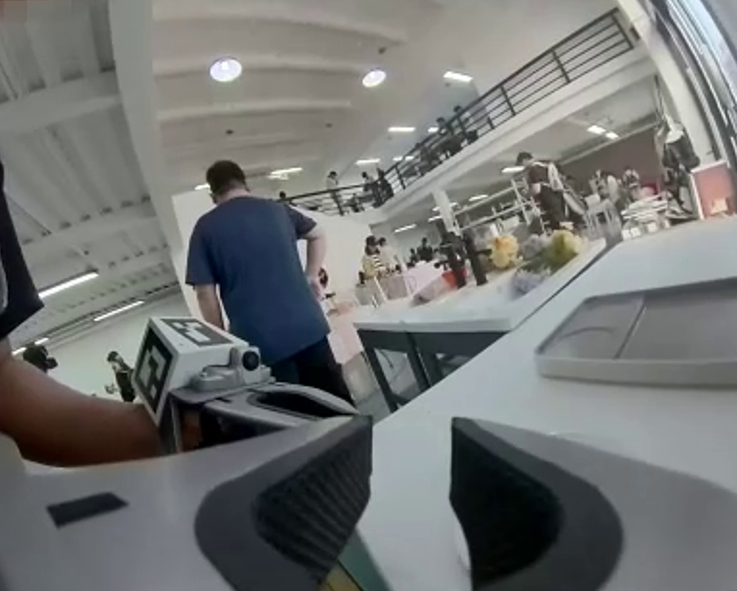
Straight-line distance, the tray seen at (672, 327) to the surface at (228, 236): 49.6 inches.
The estimated distance from the surface at (456, 248) to the surface at (523, 360) is 28.5 inches.
Depth-wise, of the surface at (523, 360) and the tray seen at (672, 327), the nearer is the tray seen at (672, 327).
As the crow flies, the surface at (257, 265) to the surface at (238, 385) is 37.0 inches.
